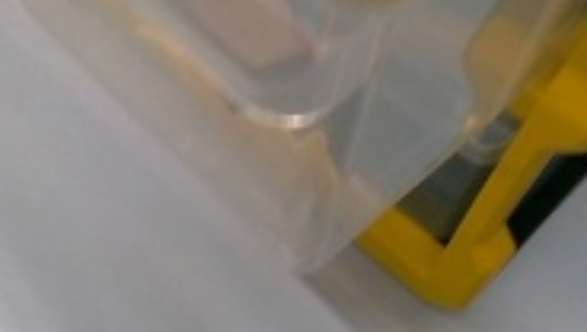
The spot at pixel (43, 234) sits 11.1 inches from the camera.
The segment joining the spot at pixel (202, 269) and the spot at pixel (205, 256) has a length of 0.2 inches.
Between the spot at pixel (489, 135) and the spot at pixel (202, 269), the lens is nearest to the spot at pixel (489, 135).
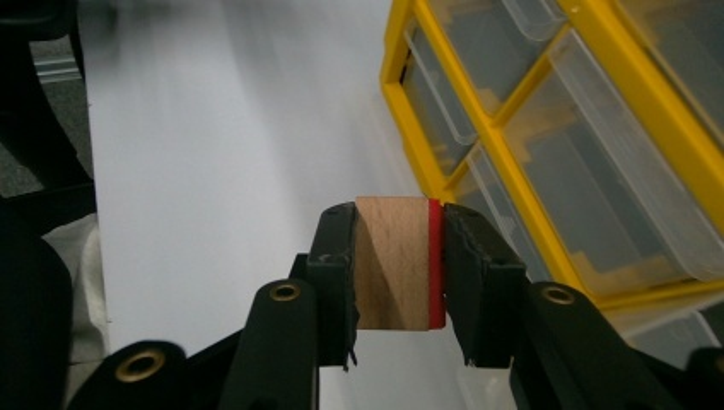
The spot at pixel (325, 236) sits 3.2 inches from the camera.
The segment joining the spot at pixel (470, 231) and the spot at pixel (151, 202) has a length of 12.3 inches.
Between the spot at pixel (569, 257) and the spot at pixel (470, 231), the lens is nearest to the spot at pixel (470, 231).
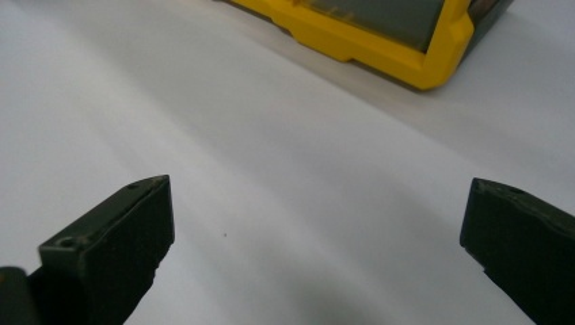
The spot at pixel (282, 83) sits 9.2 inches from the camera.
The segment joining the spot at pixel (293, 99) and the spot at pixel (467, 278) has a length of 6.1 inches.
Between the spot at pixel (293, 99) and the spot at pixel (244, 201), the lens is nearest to the spot at pixel (244, 201).
